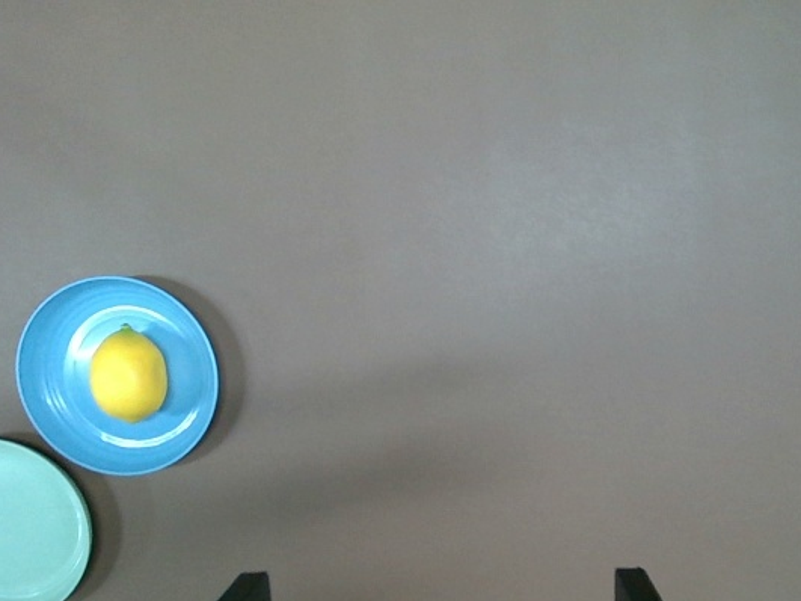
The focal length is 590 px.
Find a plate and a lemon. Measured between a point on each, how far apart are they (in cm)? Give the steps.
Plate: pixel (50, 408), depth ≈ 58.3 cm
Lemon: pixel (128, 376), depth ≈ 53.2 cm
Offset in the image plane ≈ 11.6 cm
Depth offset = 58.3 - 53.2 = 5.1 cm
Distance = √(offset in the image plane² + depth offset²) = √(11.6² + 5.1²) = 12.7 cm
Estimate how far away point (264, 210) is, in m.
0.569
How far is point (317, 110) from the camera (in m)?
0.556
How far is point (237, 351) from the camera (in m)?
0.588
